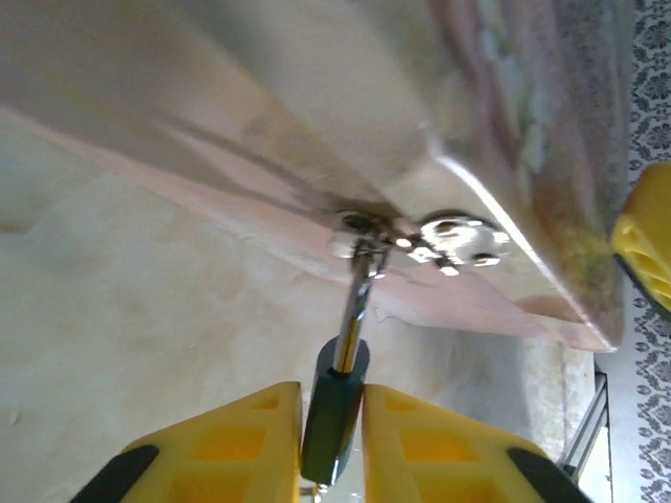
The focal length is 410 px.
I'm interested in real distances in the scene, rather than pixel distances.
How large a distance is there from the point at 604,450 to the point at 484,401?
47.0 cm

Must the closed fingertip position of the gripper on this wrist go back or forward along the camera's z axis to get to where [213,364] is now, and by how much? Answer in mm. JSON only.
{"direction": "forward", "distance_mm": 29}

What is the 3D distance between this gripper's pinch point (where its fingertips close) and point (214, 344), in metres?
0.046

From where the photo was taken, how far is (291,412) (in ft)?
0.251

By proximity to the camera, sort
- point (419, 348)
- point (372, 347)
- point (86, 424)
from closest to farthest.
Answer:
point (86, 424)
point (372, 347)
point (419, 348)

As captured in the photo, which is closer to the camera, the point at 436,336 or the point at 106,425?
the point at 106,425

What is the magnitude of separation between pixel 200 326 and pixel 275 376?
34 millimetres

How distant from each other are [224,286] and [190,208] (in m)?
0.026

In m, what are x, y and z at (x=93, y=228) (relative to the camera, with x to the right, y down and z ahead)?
(-0.057, -0.006, 0.099)

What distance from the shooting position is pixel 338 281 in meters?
0.161

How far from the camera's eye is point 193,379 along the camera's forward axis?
11.8 cm

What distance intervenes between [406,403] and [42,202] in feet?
0.295

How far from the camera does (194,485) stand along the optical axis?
0.059m

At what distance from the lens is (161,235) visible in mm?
112

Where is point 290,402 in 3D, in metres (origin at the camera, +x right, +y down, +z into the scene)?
(-0.007, 0.029, 0.081)

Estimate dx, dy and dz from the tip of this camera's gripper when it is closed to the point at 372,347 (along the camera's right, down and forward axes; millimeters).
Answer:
(18, 6, 86)

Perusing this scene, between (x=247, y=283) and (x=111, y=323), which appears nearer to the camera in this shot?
(x=111, y=323)

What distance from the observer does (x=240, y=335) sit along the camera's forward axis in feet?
0.426

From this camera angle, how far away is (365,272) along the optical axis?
7.7 centimetres

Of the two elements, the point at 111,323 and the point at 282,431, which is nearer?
the point at 282,431

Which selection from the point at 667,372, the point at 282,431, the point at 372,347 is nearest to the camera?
the point at 282,431

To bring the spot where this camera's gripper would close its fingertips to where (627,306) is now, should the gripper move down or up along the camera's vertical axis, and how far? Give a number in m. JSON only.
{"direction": "down", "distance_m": 0.034}

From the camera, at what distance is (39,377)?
9.1 centimetres

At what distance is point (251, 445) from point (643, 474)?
71.3cm

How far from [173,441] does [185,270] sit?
59 millimetres

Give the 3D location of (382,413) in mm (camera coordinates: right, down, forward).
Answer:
(10, 29, 76)

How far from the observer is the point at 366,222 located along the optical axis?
7.6 centimetres
